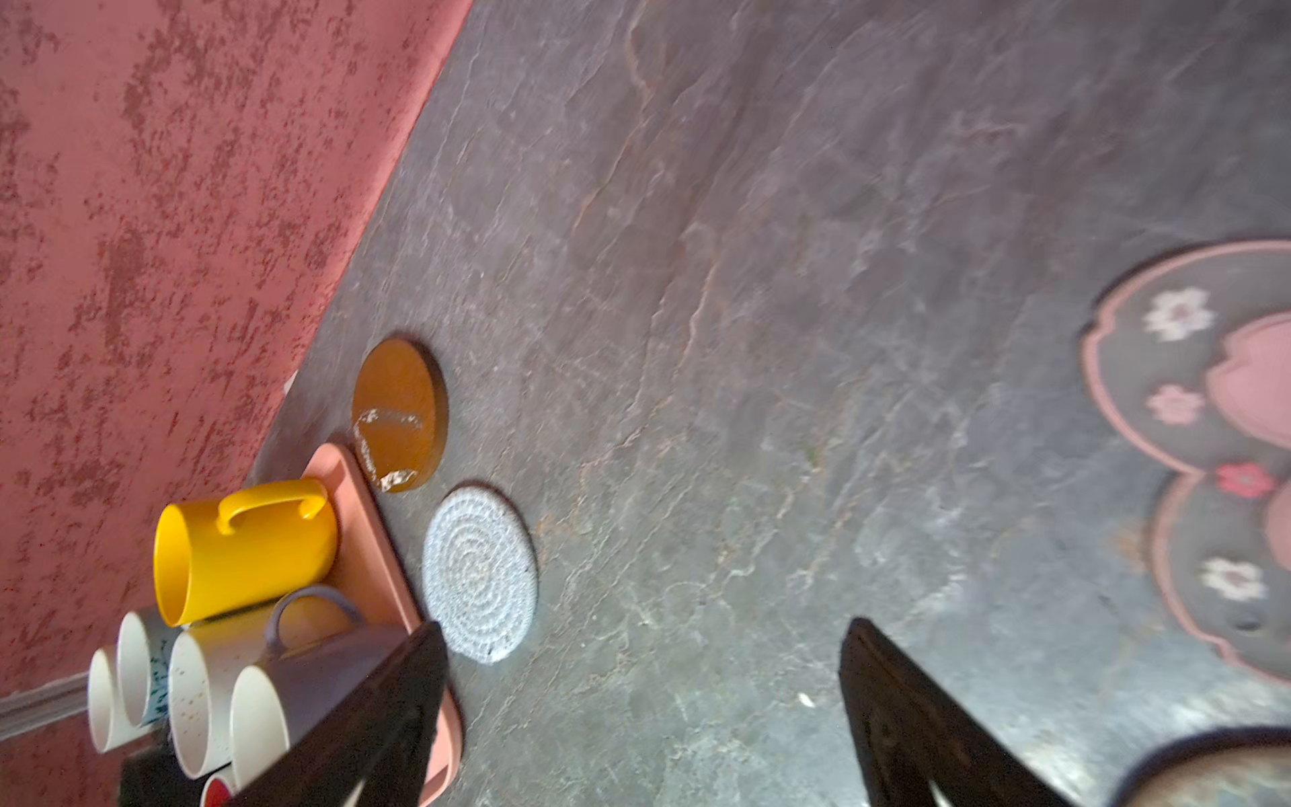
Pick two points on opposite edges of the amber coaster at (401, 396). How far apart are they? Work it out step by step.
Physical span ≈ 10.6 cm
Opposite edges: (400, 339), (400, 491)
Apparent span = 491 - 339 = 152 px
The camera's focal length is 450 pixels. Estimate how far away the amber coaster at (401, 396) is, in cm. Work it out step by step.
Depth = focal length × physical span / apparent span = 450 × 10.6 / 152 = 31.4 cm
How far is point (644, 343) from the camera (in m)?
0.242
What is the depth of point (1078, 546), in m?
0.152
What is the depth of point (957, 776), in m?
0.060
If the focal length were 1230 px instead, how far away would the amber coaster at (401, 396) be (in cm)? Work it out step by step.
Depth = focal length × physical span / apparent span = 1230 × 10.6 / 152 = 85.8 cm
